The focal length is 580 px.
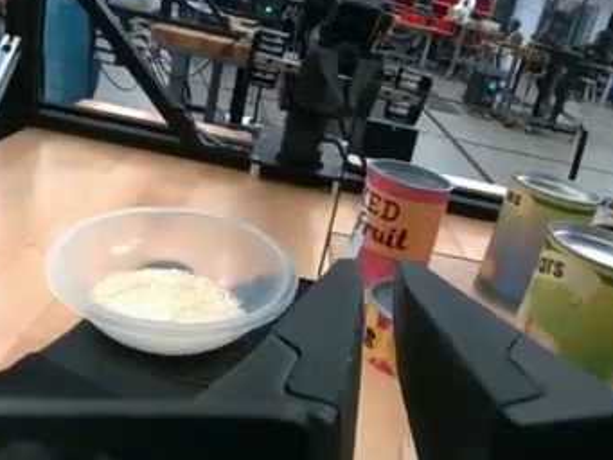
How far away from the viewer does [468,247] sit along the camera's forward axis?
68.1 cm

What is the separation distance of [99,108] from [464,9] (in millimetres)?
5077

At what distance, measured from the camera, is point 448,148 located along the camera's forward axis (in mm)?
4140

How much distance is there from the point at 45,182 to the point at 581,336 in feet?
1.69

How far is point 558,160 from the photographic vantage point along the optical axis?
14.589 feet

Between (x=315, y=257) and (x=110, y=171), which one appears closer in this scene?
(x=315, y=257)

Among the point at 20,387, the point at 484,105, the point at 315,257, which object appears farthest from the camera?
the point at 484,105

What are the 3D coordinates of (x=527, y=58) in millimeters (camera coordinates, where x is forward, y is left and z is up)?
(5255, -2054, 1594)

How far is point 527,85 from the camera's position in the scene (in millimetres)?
5284

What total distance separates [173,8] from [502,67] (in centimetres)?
389.3

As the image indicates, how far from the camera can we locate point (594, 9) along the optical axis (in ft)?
16.70

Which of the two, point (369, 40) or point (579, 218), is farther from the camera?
point (369, 40)

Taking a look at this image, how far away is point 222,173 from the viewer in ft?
2.42

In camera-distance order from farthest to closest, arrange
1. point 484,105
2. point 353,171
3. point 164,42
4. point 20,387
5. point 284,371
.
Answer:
point 484,105 > point 164,42 > point 353,171 > point 20,387 > point 284,371

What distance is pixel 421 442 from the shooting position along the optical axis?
9.1cm

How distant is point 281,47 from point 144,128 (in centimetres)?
27.0

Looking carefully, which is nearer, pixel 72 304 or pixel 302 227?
pixel 72 304

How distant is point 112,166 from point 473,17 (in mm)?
5225

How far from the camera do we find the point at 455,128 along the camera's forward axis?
185.82 inches

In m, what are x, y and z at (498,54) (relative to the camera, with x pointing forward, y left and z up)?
(5.239, -1.778, 1.620)

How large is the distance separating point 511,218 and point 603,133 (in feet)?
17.53

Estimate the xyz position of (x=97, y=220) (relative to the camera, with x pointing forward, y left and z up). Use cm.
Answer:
(41.0, 14.5, 0.7)

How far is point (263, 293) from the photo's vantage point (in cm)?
40.8
